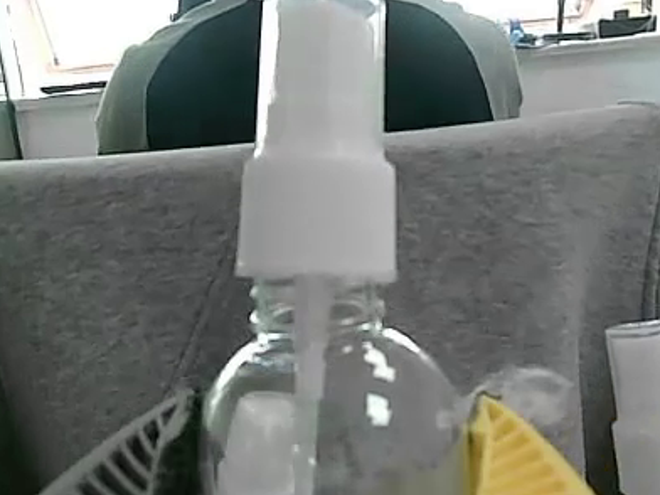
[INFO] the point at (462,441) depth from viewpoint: 11 centimetres
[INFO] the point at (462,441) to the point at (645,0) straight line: 284 centimetres
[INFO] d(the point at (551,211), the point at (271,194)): 30 centimetres
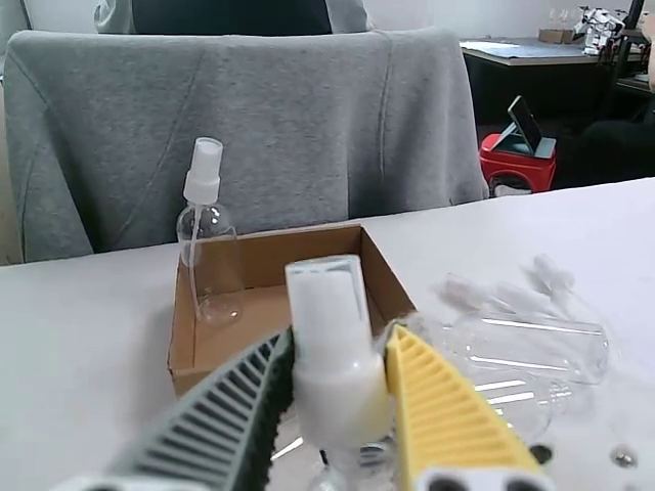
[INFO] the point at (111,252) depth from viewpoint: 50 centimetres
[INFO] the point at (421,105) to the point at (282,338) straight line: 45 centimetres
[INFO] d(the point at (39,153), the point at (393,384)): 45 centimetres
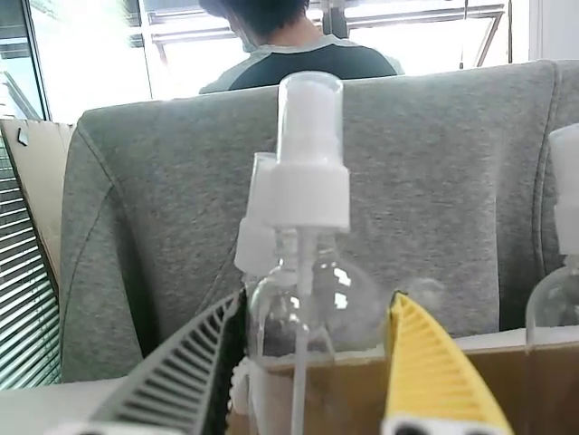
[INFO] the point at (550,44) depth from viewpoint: 214 centimetres
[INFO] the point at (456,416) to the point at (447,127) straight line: 27 centimetres
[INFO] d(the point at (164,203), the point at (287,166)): 23 centimetres
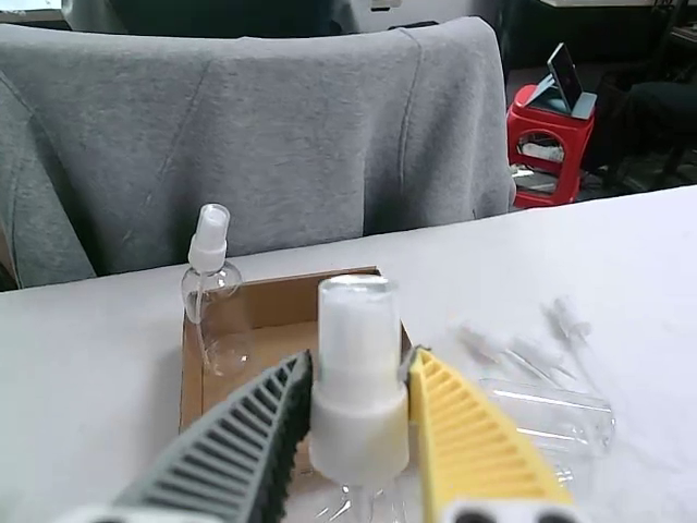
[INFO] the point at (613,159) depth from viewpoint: 158 centimetres
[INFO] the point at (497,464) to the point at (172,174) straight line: 44 centimetres
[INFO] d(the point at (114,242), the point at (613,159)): 156 centimetres
